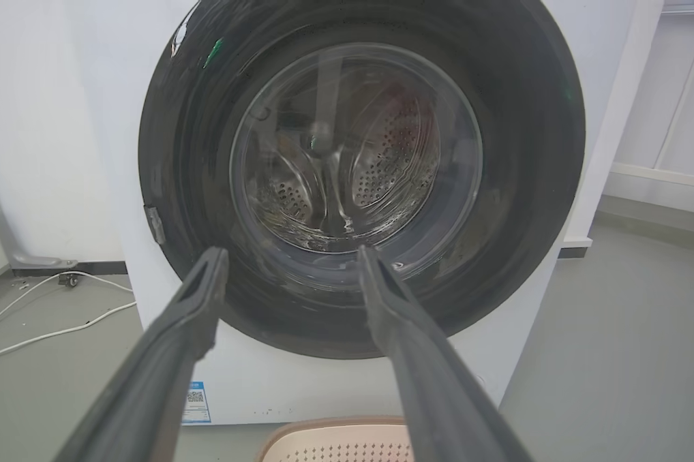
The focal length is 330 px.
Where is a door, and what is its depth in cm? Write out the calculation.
Location: (520, 171)
Edge pixels: (140, 179), (578, 179)
Size in pixels = 578 − 140 = 438 px
Actual size ≈ 49.4 cm
Depth = focal length × actual size / size in pixels = 330 × 49.4 / 438 = 37.2 cm
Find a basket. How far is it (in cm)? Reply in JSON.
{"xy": [329, 452], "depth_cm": 50.4}
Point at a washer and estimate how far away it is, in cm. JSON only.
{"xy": [275, 388], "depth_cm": 57.1}
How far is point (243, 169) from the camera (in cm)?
42.9
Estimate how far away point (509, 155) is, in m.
0.37
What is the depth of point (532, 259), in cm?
40.7
